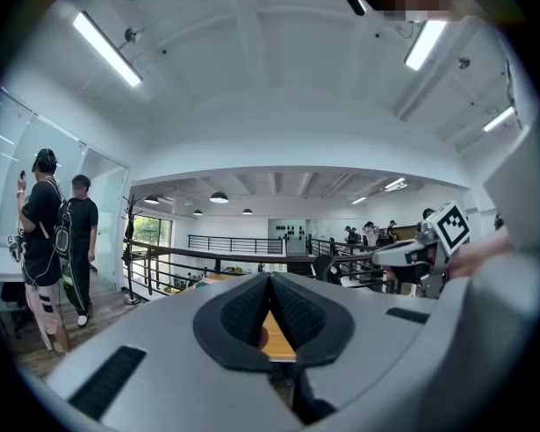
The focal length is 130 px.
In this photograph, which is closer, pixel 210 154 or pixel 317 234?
pixel 210 154

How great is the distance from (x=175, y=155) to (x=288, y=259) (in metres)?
2.361

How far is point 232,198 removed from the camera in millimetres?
7608

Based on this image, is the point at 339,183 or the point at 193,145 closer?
the point at 193,145

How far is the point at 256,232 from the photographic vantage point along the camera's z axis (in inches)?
299.74

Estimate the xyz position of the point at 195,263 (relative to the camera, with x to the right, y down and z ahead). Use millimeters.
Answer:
(-4681, 3063, 7443)

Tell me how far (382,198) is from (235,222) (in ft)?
26.825

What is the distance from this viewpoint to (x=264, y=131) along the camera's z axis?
169.3cm

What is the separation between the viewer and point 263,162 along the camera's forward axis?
1.616 metres

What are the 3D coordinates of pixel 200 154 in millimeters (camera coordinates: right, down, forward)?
(-1047, -929, 1732)

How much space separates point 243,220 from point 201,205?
2878mm

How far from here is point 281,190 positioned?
23.250 feet

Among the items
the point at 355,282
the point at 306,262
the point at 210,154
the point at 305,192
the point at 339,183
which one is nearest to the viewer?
the point at 306,262

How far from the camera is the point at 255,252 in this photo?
743.1cm

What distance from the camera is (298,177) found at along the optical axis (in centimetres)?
551.5

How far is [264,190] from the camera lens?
6.898 m

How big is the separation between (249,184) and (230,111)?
435.3 centimetres

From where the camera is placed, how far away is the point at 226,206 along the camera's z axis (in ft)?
25.188

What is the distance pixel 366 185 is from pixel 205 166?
6.606 meters

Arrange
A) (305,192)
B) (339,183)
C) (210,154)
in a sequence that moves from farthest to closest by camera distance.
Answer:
(305,192) → (339,183) → (210,154)

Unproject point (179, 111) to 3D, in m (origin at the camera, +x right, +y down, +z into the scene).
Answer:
(-1.853, -2.135, 1.909)

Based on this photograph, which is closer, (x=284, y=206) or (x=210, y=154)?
(x=210, y=154)

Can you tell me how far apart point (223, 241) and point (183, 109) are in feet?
22.326
